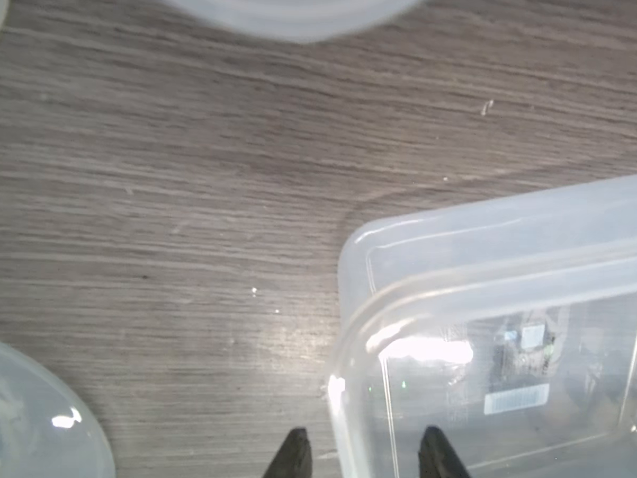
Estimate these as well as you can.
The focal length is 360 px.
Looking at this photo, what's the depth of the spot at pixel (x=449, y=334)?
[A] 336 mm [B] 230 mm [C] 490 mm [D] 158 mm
D
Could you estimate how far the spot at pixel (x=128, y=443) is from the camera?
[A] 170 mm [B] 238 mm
A
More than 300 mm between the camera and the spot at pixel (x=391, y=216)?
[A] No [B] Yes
A
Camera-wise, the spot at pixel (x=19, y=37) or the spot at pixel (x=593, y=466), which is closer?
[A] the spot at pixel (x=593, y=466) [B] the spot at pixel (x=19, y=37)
B
